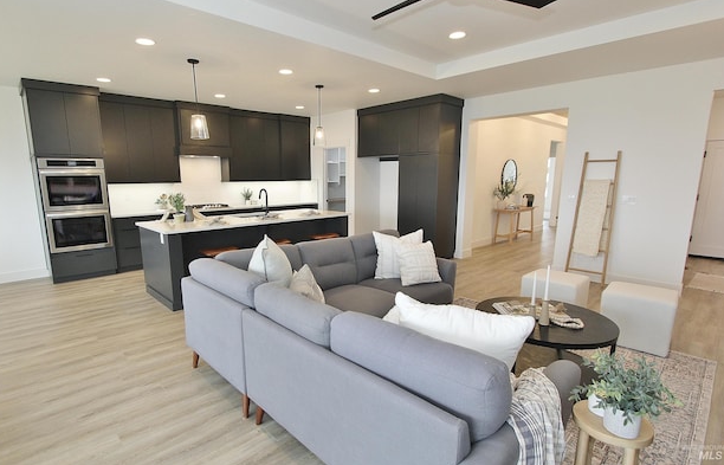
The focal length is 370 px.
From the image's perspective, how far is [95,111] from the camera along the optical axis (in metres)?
5.03

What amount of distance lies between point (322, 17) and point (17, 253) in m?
5.27

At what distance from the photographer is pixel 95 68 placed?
4144 mm

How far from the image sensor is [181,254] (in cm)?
400

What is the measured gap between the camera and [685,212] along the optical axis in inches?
168

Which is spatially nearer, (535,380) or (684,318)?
(535,380)

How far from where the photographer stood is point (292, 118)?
7.65 m

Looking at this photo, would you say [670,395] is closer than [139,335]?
Yes

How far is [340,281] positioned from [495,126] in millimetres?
5590

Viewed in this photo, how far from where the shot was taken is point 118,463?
6.23ft

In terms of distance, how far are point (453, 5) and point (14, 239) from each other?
20.4 ft

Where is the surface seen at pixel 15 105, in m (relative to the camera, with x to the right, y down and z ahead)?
(-4.67, -1.71, 4.93)

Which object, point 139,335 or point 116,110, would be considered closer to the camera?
point 139,335

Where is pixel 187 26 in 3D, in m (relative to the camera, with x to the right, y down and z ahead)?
(-1.44, -1.69, 3.00)

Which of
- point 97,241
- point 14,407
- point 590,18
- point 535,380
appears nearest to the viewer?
point 535,380

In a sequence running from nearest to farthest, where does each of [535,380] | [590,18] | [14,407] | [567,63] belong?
[535,380] < [14,407] < [590,18] < [567,63]

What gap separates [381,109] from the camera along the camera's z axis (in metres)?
6.48

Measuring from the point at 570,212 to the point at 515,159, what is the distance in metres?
3.34

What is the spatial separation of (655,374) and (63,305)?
517 cm

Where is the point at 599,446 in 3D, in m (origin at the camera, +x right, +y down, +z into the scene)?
(1.29, 1.16, 1.99)

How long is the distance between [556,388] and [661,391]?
404 millimetres

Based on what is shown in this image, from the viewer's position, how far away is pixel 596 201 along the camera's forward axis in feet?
15.9

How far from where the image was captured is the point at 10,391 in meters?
2.52
